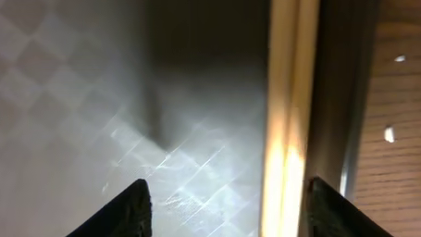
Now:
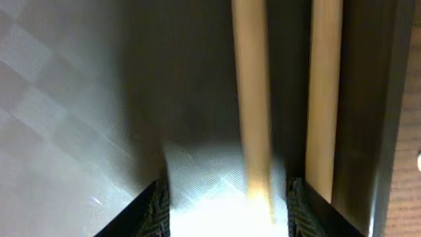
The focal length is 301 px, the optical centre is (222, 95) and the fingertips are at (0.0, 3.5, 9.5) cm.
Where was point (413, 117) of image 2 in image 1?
[381, 97]
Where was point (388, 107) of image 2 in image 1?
[358, 91]
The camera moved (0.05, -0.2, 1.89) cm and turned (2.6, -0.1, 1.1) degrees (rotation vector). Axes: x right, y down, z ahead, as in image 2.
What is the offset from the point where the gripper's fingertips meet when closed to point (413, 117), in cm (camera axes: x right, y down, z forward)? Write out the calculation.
Same point in image 1: (381, 97)
Lens distortion: small
Corrected for the turn = (381, 97) rotated by (-2.6, 0.1, -1.1) degrees = (382, 108)
Shift in x = 382 − 413 = -31 px
Pixels from centre = 382 − 222 = 160 px
Depth = (focal length × move right − pixels from centre × move ahead) ÷ shift = (301 × 0.05 − 160 × 1.89) ÷ (-31) = (15.05 − 302.4) ÷ (-31) = -287.35 ÷ (-31) = 9.3 cm
Right of the camera = (x − centre x) × depth ÷ focal length = (413 − 222) × 9.3 ÷ 301 = 5.9 cm
Down from the camera = (y − centre y) × depth ÷ focal length = (117 − 95) × 9.3 ÷ 301 = 0.7 cm
From the fingertips = (right, down, depth) − fingertips = (5.9, 0.7, 9.3) − (0.0, 3.5, 9.5) = (5.9, -2.8, -0.2) cm
Between the fingers? no
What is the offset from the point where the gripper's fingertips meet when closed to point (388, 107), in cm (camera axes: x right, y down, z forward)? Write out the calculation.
Same point in image 1: (358, 91)
Lens distortion: small
Corrected for the turn = (358, 91) rotated by (-2.6, 0.1, -1.1) degrees = (359, 102)
Shift in x = 359 − 388 = -29 px
Pixels from centre = 359 − 222 = 137 px
Depth = (focal length × move right − pixels from centre × move ahead) ÷ shift = (301 × 0.05 − 137 × 1.89) ÷ (-29) = (15.05 − 258.93) ÷ (-29) = -243.88 ÷ (-29) = 8.4 cm
Right of the camera = (x − centre x) × depth ÷ focal length = (388 − 222) × 8.4 ÷ 301 = 4.6 cm
Down from the camera = (y − centre y) × depth ÷ focal length = (107 − 95) × 8.4 ÷ 301 = 0.3 cm
From the fingertips = (right, down, depth) − fingertips = (4.6, 0.3, 8.4) − (0.0, 3.5, 9.5) = (4.6, -3.2, -1.1) cm
Between the fingers? no
